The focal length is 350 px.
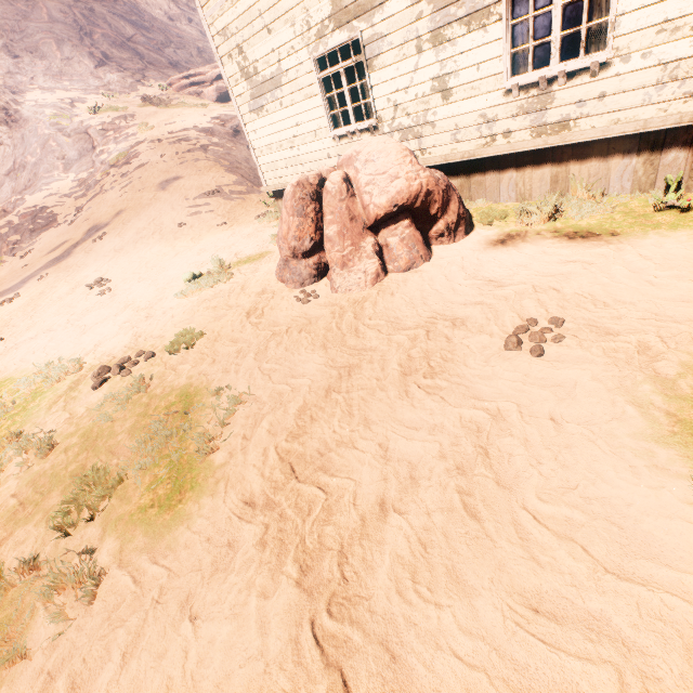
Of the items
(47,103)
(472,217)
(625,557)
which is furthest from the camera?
(47,103)

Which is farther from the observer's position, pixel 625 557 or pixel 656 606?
pixel 625 557

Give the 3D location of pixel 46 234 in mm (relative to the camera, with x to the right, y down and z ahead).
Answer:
(-16084, -5999, 18547)

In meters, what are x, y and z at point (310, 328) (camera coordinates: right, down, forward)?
(-0.49, -0.24, 4.71)

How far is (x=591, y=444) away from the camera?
2.30 m

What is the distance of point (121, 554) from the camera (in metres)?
2.60

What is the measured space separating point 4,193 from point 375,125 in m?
28.2

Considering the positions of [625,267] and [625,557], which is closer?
[625,557]

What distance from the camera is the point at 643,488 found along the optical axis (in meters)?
2.01

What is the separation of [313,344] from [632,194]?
5380 mm

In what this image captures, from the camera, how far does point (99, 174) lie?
2052 cm

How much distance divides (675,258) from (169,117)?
2829 cm

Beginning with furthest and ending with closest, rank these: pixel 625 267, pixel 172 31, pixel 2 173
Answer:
pixel 172 31 → pixel 2 173 → pixel 625 267

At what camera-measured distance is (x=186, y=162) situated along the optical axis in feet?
59.8

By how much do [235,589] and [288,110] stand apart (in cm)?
983

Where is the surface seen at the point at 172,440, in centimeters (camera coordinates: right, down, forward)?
(-177, 96, 354)

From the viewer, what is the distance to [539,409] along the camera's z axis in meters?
2.66

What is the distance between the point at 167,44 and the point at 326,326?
2027 inches

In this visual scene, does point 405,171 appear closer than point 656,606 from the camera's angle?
No

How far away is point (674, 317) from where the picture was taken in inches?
121

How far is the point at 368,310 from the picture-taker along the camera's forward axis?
4668 millimetres

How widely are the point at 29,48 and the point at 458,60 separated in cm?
4557

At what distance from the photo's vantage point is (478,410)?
2766 millimetres
